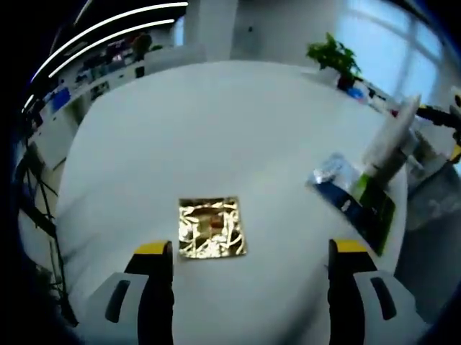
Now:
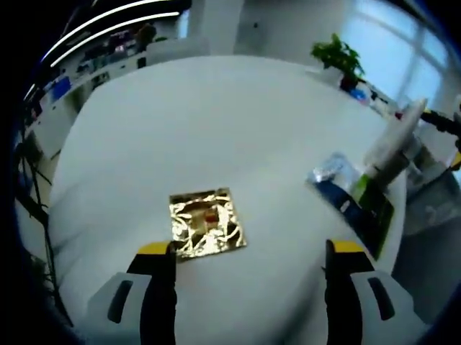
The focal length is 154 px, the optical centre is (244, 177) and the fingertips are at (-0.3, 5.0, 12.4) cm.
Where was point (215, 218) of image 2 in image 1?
[220, 224]
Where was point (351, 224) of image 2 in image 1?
[352, 222]
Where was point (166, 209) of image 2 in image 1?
[176, 211]
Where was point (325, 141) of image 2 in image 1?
[324, 143]
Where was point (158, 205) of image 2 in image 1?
[166, 211]
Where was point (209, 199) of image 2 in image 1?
[217, 206]
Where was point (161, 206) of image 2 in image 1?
[168, 211]
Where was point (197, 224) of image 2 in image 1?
[203, 228]
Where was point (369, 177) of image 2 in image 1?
[368, 176]
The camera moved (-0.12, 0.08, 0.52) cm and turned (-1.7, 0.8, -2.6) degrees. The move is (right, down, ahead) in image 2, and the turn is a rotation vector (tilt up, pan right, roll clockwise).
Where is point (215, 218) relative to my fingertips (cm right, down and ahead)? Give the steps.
In image 1: (220, 224)
Lens distortion: small
With the camera's turn undone = (220, 224) rotated by (1.7, -0.8, 2.6) degrees = (216, 218)
Shift in x = 216 - 215 = 1 px, too small to triangulate
Depth ≈ 13.6 cm
Right of the camera ≈ -2.7 cm
Down from the camera ≈ 3.8 cm
From the fingertips = (right, down, depth) - fingertips = (-2.7, 3.8, 13.6) - (-0.3, 5.0, 12.4) = (-2.4, -1.2, 1.2) cm
Between the fingers? maybe
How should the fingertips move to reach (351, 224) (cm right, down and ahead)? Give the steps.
In image 1: (352, 222)
Lens distortion: too large to triangulate
Depth ≈ 14.7 cm
Right of the camera ≈ 13.0 cm
Down from the camera ≈ 5.8 cm
From the fingertips = (right, down, depth) - fingertips = (13.0, 5.8, 14.7) - (-0.3, 5.0, 12.4) = (13.3, 0.8, 2.3) cm
Between the fingers? no
